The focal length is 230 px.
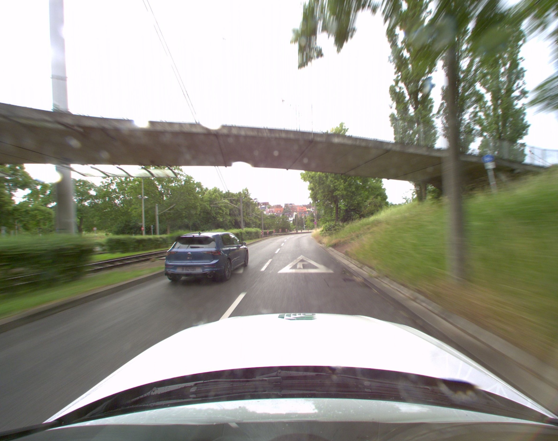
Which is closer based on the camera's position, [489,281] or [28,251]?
[489,281]

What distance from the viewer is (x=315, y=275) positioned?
24.4ft

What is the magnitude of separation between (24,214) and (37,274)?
37.4 m

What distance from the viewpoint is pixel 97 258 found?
784 cm

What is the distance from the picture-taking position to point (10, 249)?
567 cm

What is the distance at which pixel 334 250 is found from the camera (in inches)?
527

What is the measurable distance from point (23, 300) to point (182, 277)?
2.97m

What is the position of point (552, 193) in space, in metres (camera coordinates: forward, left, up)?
(5.10, -6.60, 0.65)

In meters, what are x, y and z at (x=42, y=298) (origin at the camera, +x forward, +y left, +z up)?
(5.17, 4.99, -1.63)

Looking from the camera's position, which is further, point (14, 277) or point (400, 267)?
point (14, 277)

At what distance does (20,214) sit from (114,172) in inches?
1193

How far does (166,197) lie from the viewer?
4638 centimetres

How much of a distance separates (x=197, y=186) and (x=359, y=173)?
4272 centimetres

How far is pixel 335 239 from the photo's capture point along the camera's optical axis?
1552cm

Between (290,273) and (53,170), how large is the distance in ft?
49.2

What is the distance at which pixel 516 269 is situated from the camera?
311 cm

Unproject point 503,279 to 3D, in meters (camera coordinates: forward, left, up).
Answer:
(2.75, -2.90, -0.75)

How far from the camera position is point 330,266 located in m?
9.06

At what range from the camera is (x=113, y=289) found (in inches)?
234

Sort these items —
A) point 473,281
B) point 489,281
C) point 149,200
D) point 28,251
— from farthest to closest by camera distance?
point 149,200
point 28,251
point 473,281
point 489,281

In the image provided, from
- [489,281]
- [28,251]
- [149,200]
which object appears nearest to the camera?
[489,281]

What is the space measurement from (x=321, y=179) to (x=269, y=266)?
37.2 ft

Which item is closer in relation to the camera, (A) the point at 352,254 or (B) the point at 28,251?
(B) the point at 28,251
